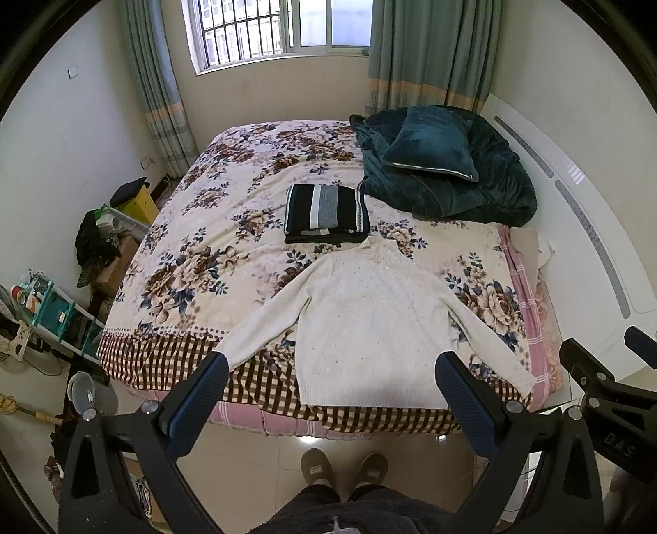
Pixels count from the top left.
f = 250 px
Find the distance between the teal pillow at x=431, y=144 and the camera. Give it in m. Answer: Around 0.866m.
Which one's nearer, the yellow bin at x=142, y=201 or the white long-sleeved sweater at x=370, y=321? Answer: It looks like the white long-sleeved sweater is nearer.
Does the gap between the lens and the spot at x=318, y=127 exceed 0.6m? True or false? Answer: true
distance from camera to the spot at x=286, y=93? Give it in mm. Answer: Looks like 1512mm.
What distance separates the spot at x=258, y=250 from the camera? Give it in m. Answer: The spot at x=258, y=250 sits about 0.861m away.
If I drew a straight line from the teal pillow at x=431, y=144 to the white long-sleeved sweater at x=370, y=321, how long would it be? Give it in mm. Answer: They're about 742mm apart.
